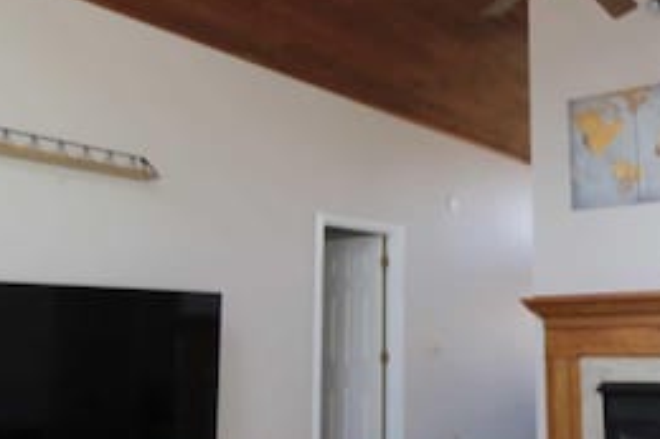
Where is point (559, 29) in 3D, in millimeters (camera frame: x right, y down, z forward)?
(1561, -1299, 5014)

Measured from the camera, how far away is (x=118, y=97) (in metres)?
4.51

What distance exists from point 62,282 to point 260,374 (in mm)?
1371

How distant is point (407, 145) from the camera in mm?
6276

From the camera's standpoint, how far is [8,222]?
4028 mm

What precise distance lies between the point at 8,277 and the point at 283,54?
2.14 m

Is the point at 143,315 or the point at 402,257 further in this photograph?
the point at 402,257

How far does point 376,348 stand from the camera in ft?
20.0

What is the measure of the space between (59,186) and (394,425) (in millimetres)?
3058

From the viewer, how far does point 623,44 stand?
4.69 metres

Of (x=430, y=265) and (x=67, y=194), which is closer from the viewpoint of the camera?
(x=67, y=194)

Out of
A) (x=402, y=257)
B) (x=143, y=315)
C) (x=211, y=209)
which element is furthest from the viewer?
(x=402, y=257)

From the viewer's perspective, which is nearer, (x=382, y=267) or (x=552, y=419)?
(x=552, y=419)

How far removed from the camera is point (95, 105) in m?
4.41

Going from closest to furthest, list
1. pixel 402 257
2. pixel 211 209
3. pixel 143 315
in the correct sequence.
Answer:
pixel 143 315 < pixel 211 209 < pixel 402 257

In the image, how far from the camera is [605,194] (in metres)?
4.64

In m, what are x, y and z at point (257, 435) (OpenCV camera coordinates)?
(-0.40, 1.34, 4.93)

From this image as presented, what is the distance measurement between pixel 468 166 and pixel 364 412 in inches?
93.0

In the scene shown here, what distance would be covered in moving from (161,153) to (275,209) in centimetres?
87

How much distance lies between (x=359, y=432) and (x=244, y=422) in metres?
1.51

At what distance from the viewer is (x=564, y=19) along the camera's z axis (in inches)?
197

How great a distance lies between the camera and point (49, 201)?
4.18 metres

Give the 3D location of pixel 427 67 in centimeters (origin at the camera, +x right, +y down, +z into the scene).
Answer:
(75, -113, 570)
